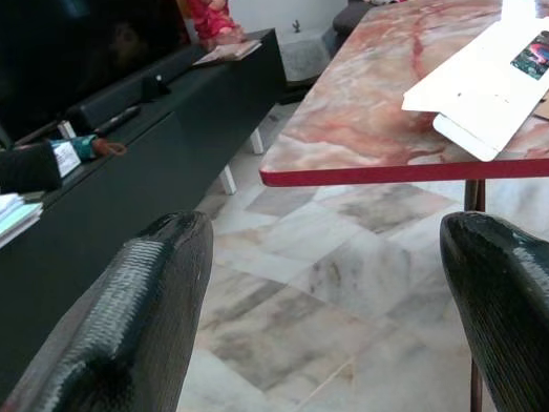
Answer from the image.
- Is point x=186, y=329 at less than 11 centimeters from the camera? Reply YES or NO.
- YES
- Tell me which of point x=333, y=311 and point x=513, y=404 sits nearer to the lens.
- point x=513, y=404
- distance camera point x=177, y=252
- 7.5 centimeters
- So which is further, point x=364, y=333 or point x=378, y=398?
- point x=364, y=333
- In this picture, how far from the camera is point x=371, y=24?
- 89.1 centimeters
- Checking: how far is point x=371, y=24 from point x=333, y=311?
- 74.0 centimeters
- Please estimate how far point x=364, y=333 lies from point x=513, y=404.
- 108.2 centimeters
